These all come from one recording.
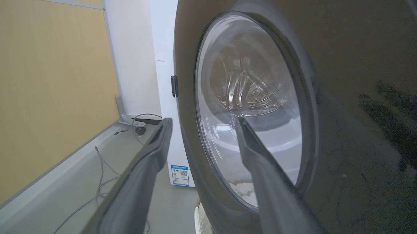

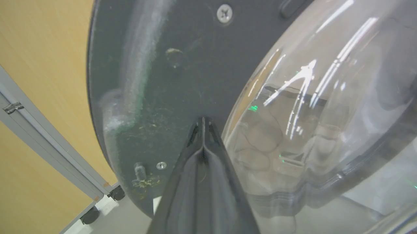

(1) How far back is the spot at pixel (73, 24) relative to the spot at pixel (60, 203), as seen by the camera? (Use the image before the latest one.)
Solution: Relative to the camera, the spot at pixel (73, 24) is deeper than the spot at pixel (60, 203) by 9.5 cm.
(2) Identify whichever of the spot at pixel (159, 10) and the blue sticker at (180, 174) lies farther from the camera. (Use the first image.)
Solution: Comparing the blue sticker at (180, 174) and the spot at pixel (159, 10), the more distant object is the blue sticker at (180, 174).
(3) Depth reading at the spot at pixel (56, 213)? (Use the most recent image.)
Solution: By my estimate, the spot at pixel (56, 213) is 55.4 cm from the camera.
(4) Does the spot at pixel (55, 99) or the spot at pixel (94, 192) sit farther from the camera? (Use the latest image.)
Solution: Seen from the camera, of the spot at pixel (55, 99) and the spot at pixel (94, 192) the further one is the spot at pixel (94, 192).
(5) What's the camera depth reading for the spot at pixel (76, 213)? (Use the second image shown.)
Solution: The camera is separated from the spot at pixel (76, 213) by 60.2 cm.
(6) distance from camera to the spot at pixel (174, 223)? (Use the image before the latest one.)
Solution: The scene depth at the spot at pixel (174, 223) is 56.5 cm.
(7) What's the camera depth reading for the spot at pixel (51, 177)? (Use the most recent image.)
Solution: The spot at pixel (51, 177) lies at roughly 51.4 cm from the camera.
